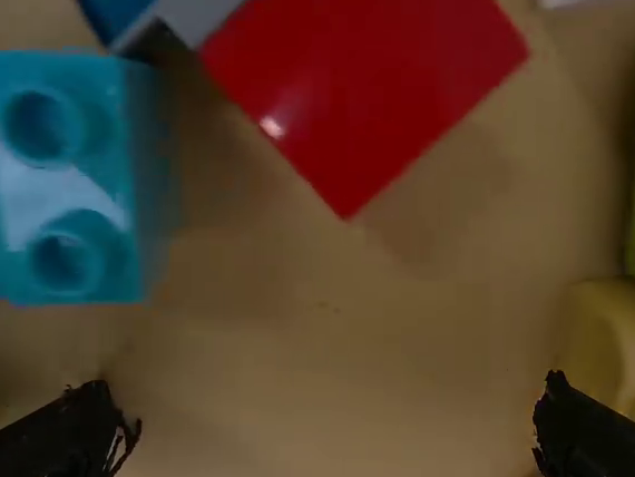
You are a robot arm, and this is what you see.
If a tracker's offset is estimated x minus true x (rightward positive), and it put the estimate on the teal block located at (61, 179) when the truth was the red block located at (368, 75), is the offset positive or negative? negative
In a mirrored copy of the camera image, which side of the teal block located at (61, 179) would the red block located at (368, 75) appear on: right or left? left
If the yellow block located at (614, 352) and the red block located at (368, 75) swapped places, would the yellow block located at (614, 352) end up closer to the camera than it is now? yes
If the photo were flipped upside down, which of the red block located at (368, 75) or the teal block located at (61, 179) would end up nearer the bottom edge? the red block
